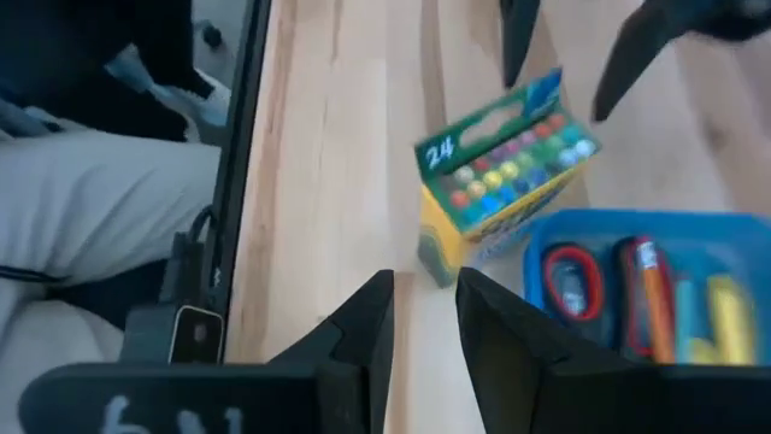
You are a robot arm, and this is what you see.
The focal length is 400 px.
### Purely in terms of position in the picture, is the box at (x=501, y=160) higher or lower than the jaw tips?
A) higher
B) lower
A

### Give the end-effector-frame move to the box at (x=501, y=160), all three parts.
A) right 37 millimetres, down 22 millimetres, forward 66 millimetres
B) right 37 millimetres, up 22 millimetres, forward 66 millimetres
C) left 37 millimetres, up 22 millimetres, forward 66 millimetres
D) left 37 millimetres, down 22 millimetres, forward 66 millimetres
B

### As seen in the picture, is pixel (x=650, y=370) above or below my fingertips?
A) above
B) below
B

